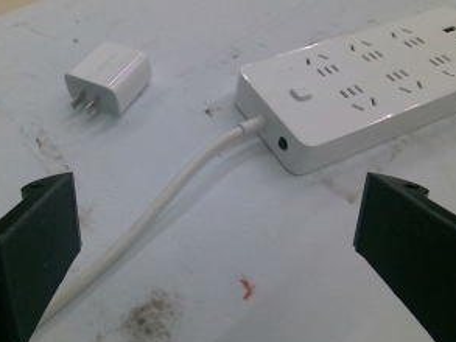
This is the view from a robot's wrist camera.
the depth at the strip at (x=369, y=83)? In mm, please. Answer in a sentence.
The strip at (x=369, y=83) appears at a camera distance of 235 millimeters.
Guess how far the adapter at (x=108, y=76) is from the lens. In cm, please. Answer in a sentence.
The z-distance from the camera to the adapter at (x=108, y=76) is 24.3 centimeters.
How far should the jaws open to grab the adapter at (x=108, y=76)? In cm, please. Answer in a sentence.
From the image, the width of the adapter at (x=108, y=76) is estimated at 6.1 centimeters.
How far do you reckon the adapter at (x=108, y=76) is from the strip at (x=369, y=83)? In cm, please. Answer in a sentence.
Taking depth into account, the adapter at (x=108, y=76) and the strip at (x=369, y=83) are 18.5 centimeters apart.
